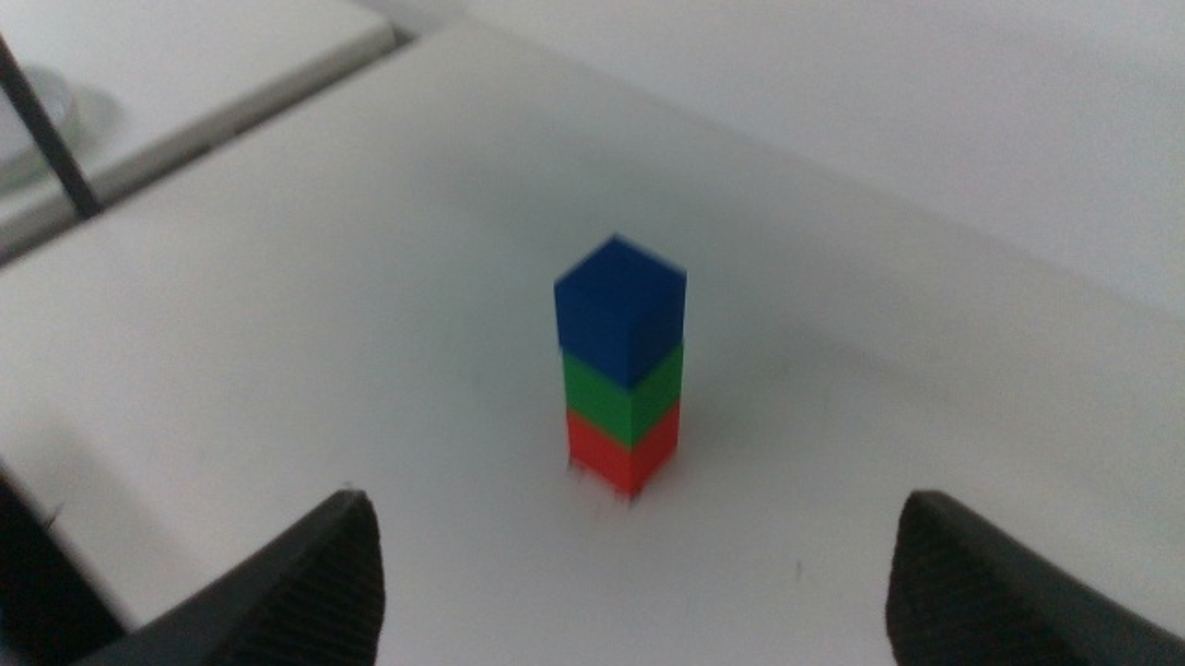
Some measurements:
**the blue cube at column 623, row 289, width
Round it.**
7 cm

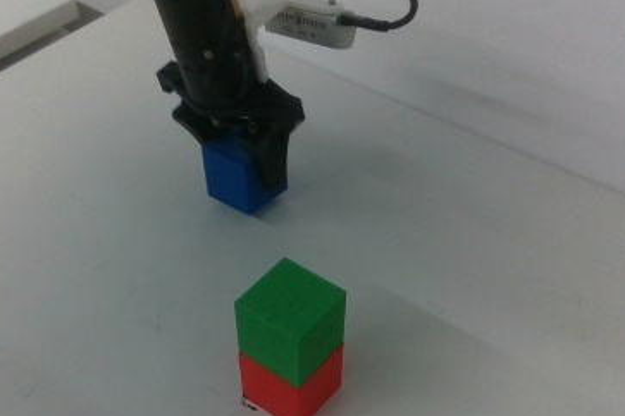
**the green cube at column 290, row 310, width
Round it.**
7 cm

